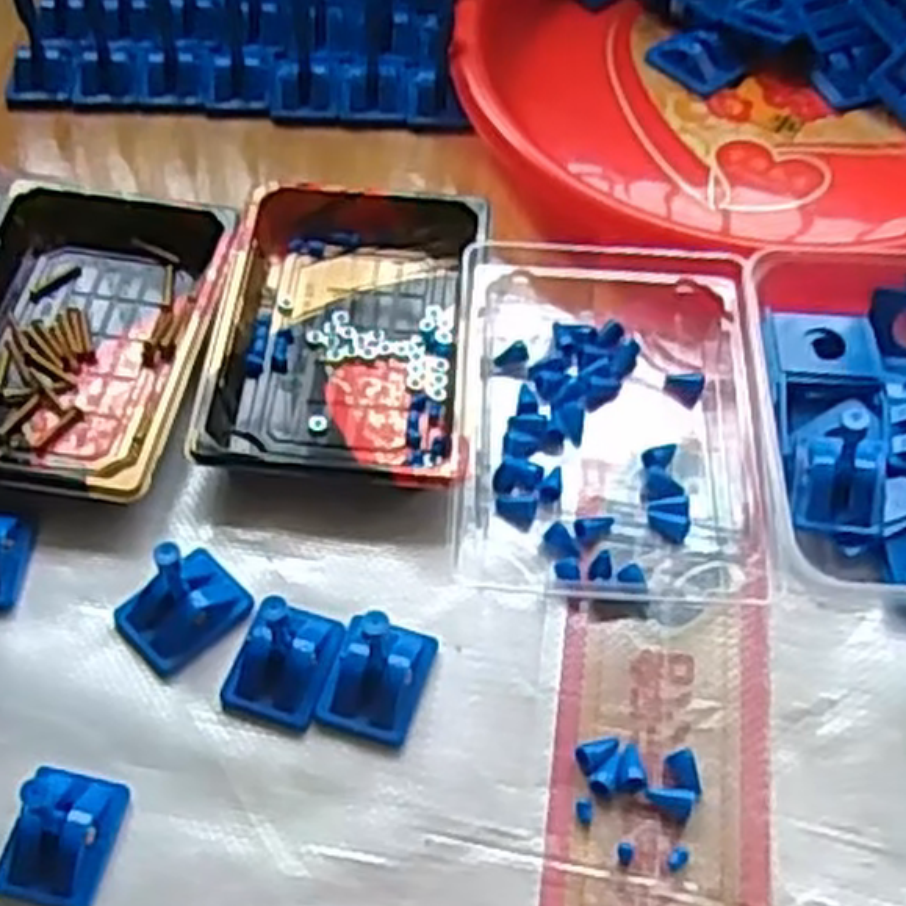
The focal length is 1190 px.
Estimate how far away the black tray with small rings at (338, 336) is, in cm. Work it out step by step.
Opposite edges: (351, 190), (319, 471)
Real size ≈ 12.1 cm
Apparent size = √((351 - 319)² + (471 - 190)²) = 283 px
Depth = focal length · real size / apparent size = 1190 · 12.1 / 283 = 50.9 cm
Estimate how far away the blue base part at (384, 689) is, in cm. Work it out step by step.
Opposite edges: (386, 616), (341, 735)
Real size ≈ 4.4 cm
Apparent size = √((386 - 341)² + (735 - 616)²) = 127 px
Depth = focal length · real size / apparent size = 1190 · 4.4 / 127 = 41.2 cm
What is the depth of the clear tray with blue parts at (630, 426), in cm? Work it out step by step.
Opposite edges: (609, 250), (612, 604)
Real size ≈ 14.4 cm
Apparent size = √((612 - 609)² + (604 - 250)²) = 354 px
Depth = focal length · real size / apparent size = 1190 · 14.4 / 354 = 48.4 cm
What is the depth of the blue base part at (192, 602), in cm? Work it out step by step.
Opposite edges: (222, 565), (134, 653)
Real size ≈ 4.5 cm
Apparent size = √((222 - 134)² + (653 - 565)²) = 124 px
Depth = focal length · real size / apparent size = 1190 · 4.5 / 124 = 43.2 cm
